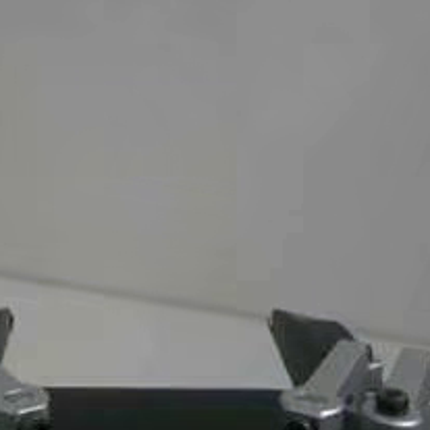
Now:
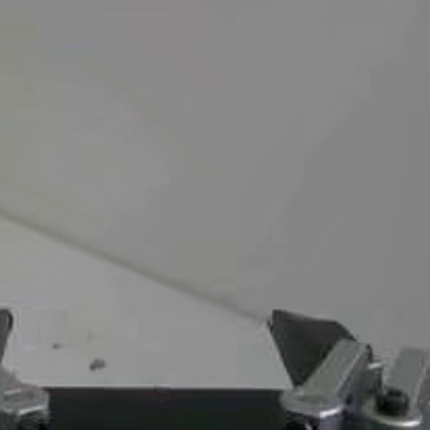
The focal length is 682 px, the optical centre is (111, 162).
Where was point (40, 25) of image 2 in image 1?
[61, 100]
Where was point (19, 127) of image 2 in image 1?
[62, 199]
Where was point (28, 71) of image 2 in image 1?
[58, 145]
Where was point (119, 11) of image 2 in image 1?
[133, 70]
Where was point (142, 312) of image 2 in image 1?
[223, 348]
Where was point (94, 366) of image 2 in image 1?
hidden
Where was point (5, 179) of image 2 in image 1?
[58, 251]
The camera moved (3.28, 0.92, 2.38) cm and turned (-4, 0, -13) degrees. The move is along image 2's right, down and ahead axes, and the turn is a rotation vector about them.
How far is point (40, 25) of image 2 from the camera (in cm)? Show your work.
In image 1: (61, 100)
Lens distortion: small
Corrected for the turn = (61, 100) rotated by (4, 0, 13) degrees = (81, 42)
Shift in x = 81 − 40 = 41 px
Pixels from centre = 81 − 111 = -30 px
Depth = (focal length × move right − pixels from centre × move ahead) / shift = (682 × 3.28 − (-30) × 2.38) / 41 = (2236.96 − (-71.4)) / 41 = 2308.36 / 41 = 56.3 cm
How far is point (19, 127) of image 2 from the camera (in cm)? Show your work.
In image 1: (62, 199)
Lens distortion: small
Corrected for the turn = (62, 199) rotated by (4, 0, 13) degrees = (60, 140)
Shift in x = 60 − 19 = 41 px
Pixels from centre = 60 − 111 = -51 px
Depth = (focal length × move right − pixels from centre × move ahead) / shift = (682 × 3.28 − (-51) × 2.38) / 41 = (2236.96 − (-121.38)) / 41 = 2358.34 / 41 = 57.5 cm
